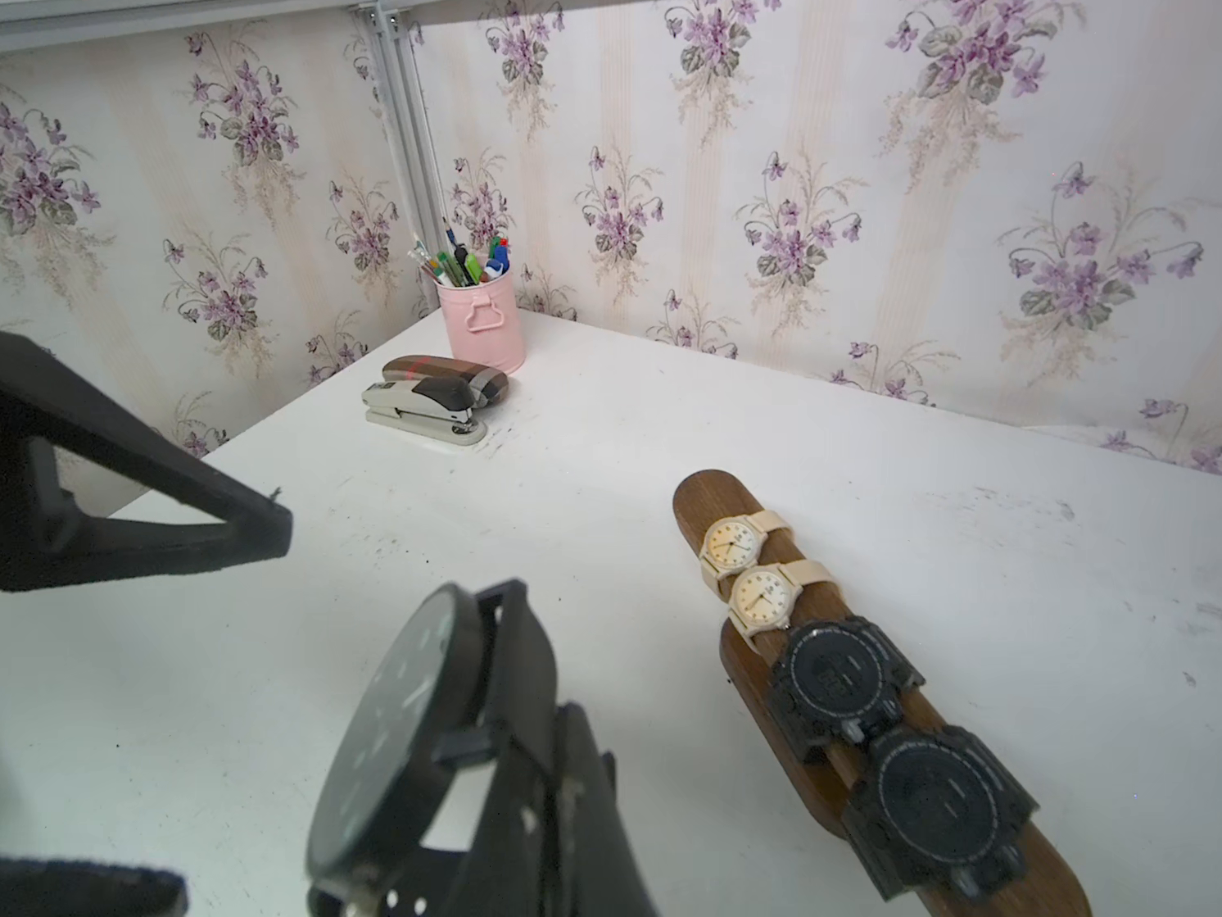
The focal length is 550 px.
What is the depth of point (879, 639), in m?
0.256
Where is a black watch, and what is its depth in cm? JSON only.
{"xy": [937, 812], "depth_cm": 21.1}
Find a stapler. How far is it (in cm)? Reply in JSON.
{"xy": [429, 406], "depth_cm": 58.3}
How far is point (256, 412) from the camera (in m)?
0.735
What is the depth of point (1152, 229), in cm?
42.5
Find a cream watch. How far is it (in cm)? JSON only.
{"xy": [762, 597], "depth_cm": 30.1}
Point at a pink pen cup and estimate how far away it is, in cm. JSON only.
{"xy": [478, 310], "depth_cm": 62.2}
